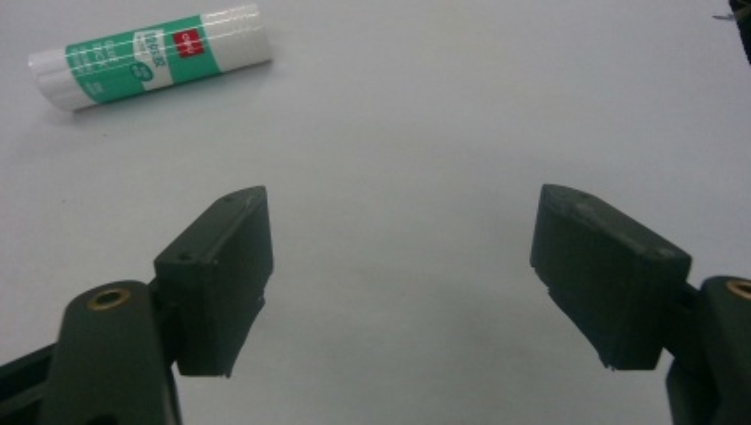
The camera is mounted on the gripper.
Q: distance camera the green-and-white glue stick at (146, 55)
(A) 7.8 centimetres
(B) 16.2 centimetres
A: (B)
